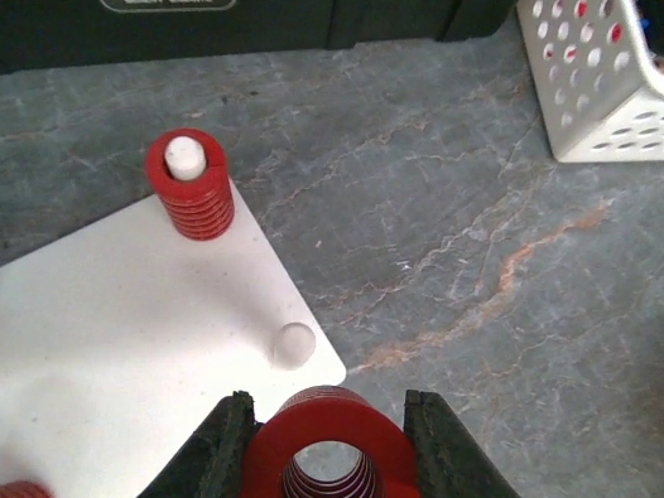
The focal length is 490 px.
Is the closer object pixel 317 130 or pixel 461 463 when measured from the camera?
pixel 461 463

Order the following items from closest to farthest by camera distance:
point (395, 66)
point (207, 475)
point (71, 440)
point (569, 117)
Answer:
point (207, 475), point (71, 440), point (569, 117), point (395, 66)

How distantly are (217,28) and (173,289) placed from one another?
0.460 ft

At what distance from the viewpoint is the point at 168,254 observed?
227mm

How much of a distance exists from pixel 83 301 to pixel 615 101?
0.843ft

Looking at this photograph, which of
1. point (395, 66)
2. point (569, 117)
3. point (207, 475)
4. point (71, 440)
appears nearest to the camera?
point (207, 475)

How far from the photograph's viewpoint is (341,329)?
0.779 ft

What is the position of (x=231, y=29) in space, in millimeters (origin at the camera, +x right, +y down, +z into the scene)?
(-53, -116, 265)

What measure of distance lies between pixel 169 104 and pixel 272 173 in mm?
69

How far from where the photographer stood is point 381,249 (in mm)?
254

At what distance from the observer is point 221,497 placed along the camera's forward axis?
0.218 ft

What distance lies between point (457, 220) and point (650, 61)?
0.109 m

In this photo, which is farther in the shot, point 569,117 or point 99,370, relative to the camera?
point 569,117

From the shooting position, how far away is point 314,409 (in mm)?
79

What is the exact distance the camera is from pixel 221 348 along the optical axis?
215 mm

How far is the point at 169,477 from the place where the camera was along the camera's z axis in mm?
66

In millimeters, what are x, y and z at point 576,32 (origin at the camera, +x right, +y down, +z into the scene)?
(122, -108, 246)

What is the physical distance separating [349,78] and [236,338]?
163mm

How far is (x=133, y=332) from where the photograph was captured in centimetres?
21.4

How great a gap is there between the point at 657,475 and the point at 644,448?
0.013 metres

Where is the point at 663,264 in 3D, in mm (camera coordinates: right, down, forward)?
(184, 8, 268)

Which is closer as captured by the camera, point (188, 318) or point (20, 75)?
point (188, 318)

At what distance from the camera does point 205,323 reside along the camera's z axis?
8.59 inches
